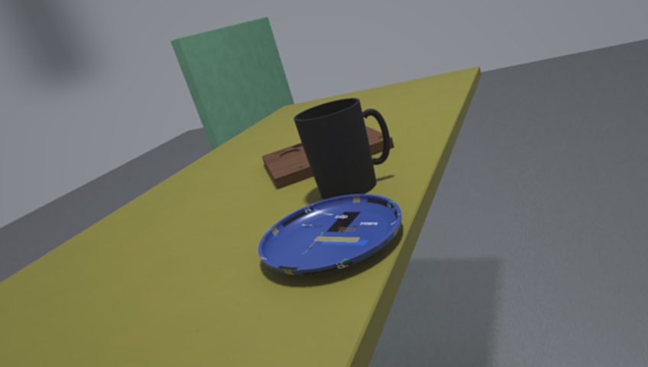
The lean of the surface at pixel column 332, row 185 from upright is 3°.
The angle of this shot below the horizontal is 20°.
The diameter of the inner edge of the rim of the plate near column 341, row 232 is 16 centimetres.
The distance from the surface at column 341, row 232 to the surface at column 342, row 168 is 11 centimetres.
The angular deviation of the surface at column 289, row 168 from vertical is 90°.
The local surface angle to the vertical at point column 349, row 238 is 90°.
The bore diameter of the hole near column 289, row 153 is 4 centimetres.
